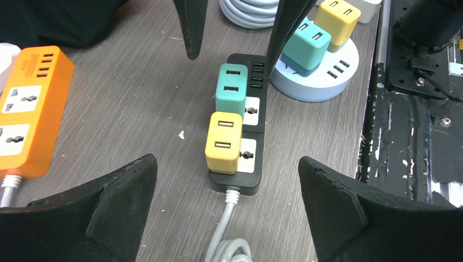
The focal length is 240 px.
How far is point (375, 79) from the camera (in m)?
0.300
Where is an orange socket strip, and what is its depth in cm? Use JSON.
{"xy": [34, 96], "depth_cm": 25.6}
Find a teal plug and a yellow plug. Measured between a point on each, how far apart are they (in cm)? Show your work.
Teal plug: pixel (232, 82), depth ≈ 20.5 cm
Yellow plug: pixel (225, 124), depth ≈ 18.9 cm
Offset in the image plane ≈ 3.7 cm
Depth offset = 20.5 - 18.9 = 1.6 cm
Distance = √(offset in the image plane² + depth offset²) = √(3.7² + 1.6²) = 4.0 cm
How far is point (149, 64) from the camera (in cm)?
31.4
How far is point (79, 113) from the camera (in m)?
0.280
